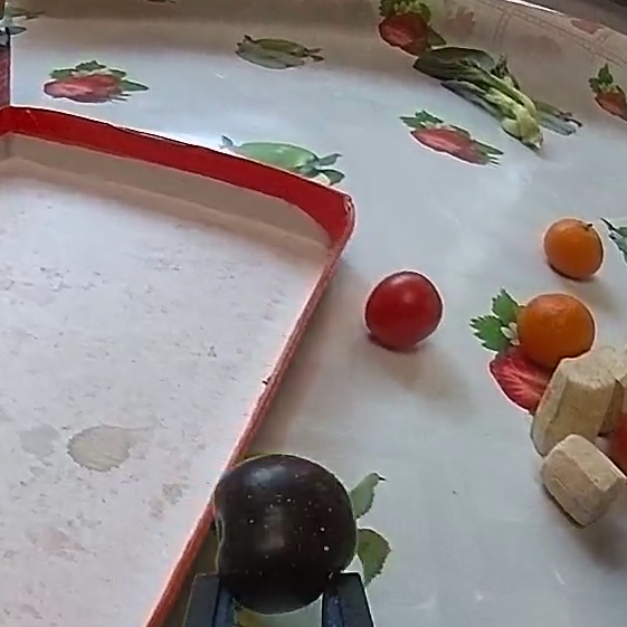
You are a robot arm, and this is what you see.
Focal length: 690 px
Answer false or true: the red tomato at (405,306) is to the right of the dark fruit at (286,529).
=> true
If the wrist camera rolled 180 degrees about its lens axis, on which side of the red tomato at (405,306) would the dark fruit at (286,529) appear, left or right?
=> right
